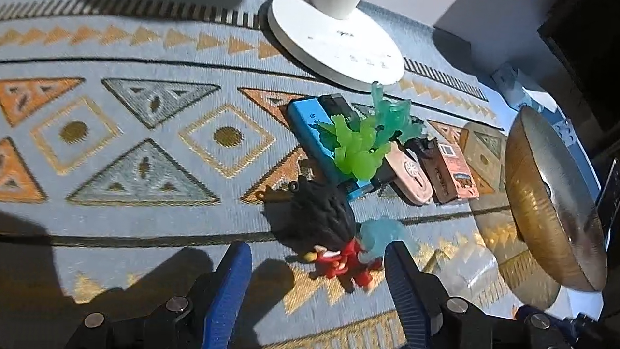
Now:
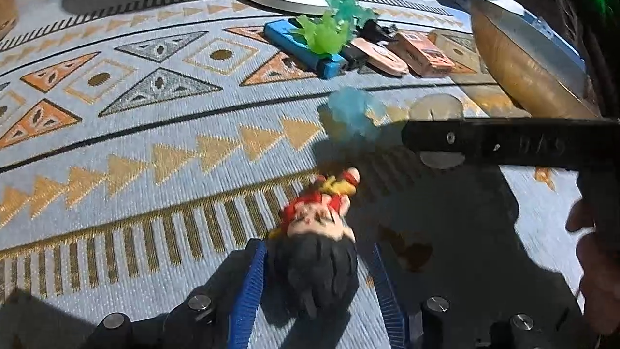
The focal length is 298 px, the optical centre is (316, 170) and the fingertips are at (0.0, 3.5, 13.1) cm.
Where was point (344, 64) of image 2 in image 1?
[368, 189]
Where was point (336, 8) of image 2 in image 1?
[382, 117]
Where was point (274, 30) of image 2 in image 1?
[300, 115]
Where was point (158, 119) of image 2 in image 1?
[136, 234]
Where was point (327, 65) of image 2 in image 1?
[350, 192]
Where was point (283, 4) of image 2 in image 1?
[320, 67]
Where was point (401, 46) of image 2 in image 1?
[433, 163]
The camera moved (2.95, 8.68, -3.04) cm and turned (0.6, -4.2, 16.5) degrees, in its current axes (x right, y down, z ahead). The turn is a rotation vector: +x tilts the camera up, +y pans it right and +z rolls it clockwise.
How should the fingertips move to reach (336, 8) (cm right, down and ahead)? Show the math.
In image 1: (382, 117)
Lens distortion: too large to triangulate
Depth ≈ 22.1 cm
Right of the camera ≈ 1.7 cm
Down from the camera ≈ -13.4 cm
From the fingertips = (right, down, depth) - fingertips = (1.7, -13.4, 22.1) - (0.0, 3.5, 13.1) = (1.7, -16.9, 9.0) cm
If I closed now, would that point be between the fingertips? no
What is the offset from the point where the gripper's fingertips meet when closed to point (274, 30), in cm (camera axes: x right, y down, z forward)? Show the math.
In image 1: (300, 115)
Lens distortion: too large to triangulate
Depth ≈ 23.3 cm
Right of the camera ≈ -3.6 cm
Down from the camera ≈ -11.9 cm
From the fingertips = (right, down, depth) - fingertips = (-3.6, -11.9, 23.3) - (0.0, 3.5, 13.1) = (-3.6, -15.4, 10.2) cm
If I closed now, would that point be between the fingertips? no
